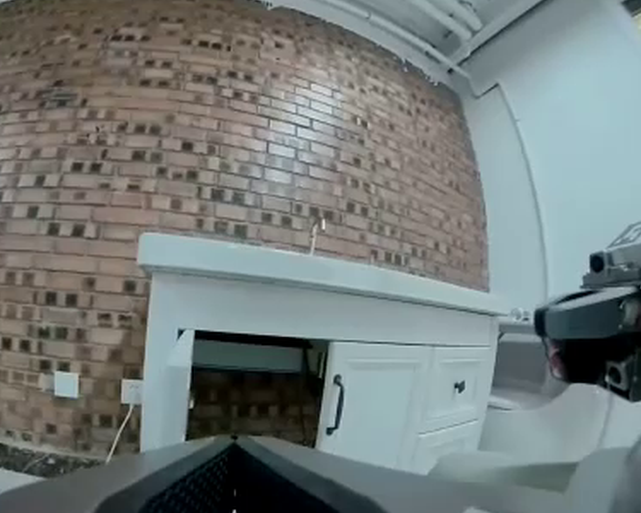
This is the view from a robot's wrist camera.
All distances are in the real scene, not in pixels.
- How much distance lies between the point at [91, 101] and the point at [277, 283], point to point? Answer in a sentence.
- I'd say 1095 millimeters.
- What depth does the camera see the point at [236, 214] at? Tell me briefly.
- About 927 millimeters from the camera.
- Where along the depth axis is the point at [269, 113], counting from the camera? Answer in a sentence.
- That's 1094 millimeters.
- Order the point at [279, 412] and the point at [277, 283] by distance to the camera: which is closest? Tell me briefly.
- Looks like the point at [277, 283].
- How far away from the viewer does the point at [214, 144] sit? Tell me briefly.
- Estimated at 941 millimeters.
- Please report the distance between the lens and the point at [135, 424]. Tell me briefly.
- Depth: 601 millimeters.
